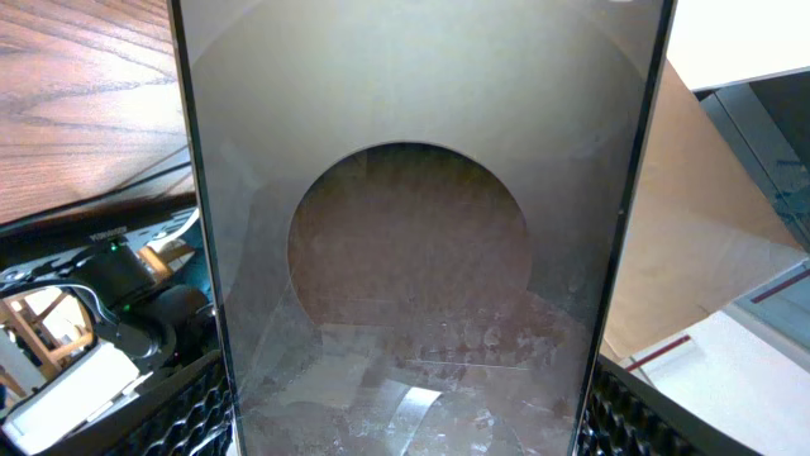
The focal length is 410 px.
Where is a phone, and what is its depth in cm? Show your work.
Pixel: (418, 128)
Opposite edges: (204, 228), (624, 228)
Apparent span = 624 - 204 = 420 px
Physical span ≈ 7.9 cm
Distance = focal length * physical span / apparent span = 410 * 7.9 / 420 = 7.7 cm
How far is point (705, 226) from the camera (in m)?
0.815
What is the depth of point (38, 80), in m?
0.222
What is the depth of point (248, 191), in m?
0.076
